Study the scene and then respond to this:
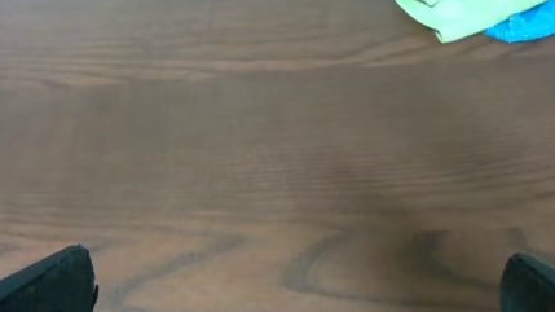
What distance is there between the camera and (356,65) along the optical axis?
0.43m

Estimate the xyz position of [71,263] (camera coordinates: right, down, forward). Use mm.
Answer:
(-43, 22, 90)

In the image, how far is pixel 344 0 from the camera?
19.09 inches

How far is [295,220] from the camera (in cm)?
34.2

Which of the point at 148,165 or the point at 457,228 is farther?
the point at 148,165

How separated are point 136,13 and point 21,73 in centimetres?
14.6

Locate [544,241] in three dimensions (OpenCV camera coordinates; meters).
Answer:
(0.200, 0.064, 0.309)

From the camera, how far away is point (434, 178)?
34.8cm

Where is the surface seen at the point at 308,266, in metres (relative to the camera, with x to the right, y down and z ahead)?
(0.024, 0.083, 0.322)

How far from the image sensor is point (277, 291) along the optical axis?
31.5cm

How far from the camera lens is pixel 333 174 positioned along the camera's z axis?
14.21 inches

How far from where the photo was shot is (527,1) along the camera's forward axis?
42.0 centimetres

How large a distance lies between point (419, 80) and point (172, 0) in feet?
1.05

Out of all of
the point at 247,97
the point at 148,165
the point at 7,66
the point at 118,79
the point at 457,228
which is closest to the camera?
the point at 457,228

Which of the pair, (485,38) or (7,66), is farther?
(7,66)

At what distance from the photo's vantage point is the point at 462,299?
0.30 metres

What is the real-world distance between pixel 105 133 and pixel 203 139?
0.329 ft

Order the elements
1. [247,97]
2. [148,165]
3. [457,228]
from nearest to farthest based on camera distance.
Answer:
[457,228] < [148,165] < [247,97]

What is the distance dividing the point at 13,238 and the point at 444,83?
0.41 meters

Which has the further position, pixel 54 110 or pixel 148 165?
pixel 54 110

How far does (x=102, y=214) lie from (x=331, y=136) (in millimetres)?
210

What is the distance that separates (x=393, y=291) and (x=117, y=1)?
0.47 metres

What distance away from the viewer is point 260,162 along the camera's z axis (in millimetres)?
376
